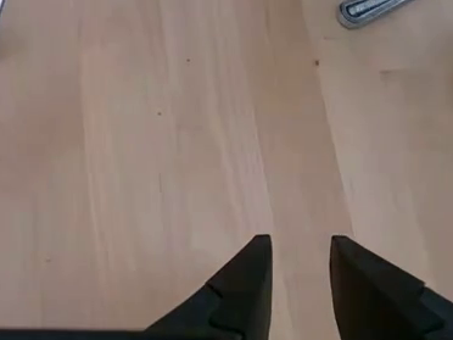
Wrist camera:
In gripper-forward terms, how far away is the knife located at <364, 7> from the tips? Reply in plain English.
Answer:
20.6 centimetres in the pointing direction.
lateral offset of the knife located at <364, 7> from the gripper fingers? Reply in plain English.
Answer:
That's 6.0 centimetres right.
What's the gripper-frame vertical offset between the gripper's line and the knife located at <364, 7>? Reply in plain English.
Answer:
A correction of 7.2 centimetres up.
